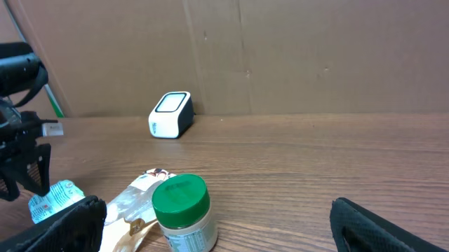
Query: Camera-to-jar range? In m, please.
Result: 0.25 meters
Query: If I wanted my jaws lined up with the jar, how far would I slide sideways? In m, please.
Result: left by 0.05 meters
